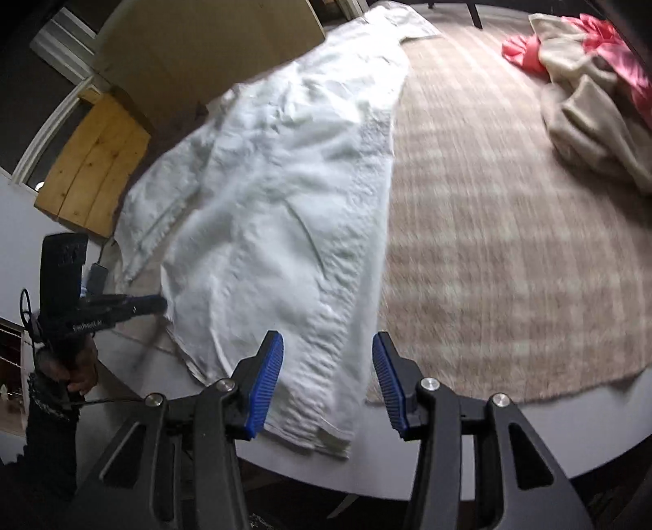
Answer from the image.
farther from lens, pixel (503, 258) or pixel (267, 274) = pixel (267, 274)
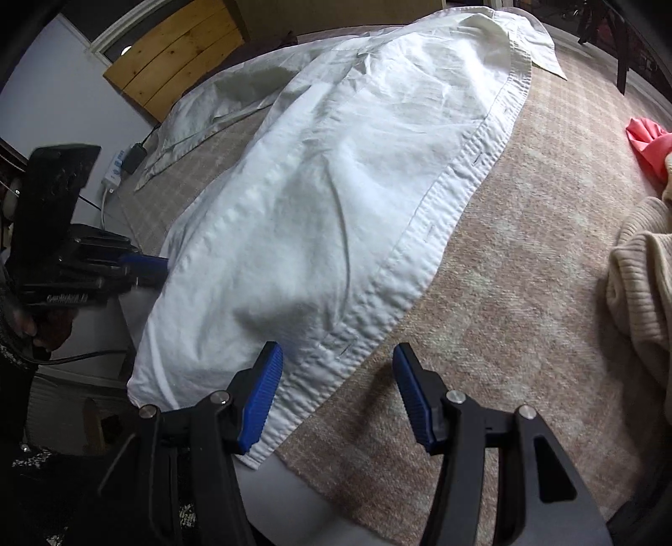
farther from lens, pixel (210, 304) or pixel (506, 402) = pixel (210, 304)
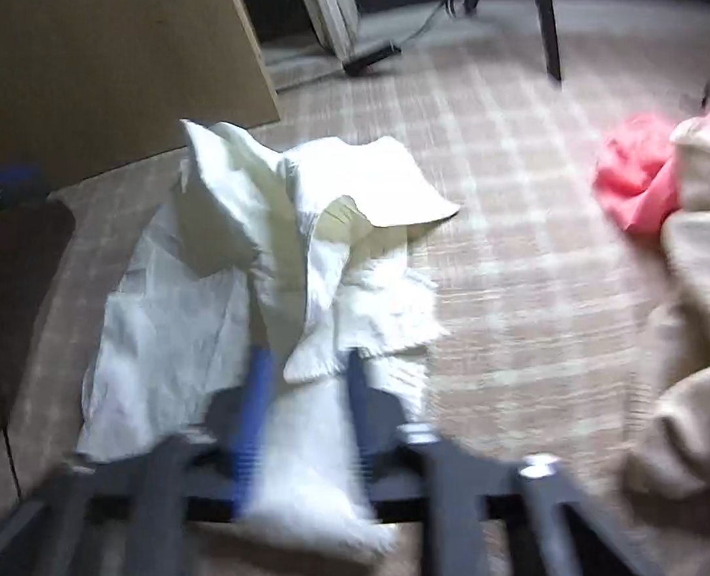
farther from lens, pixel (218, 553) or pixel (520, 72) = pixel (520, 72)
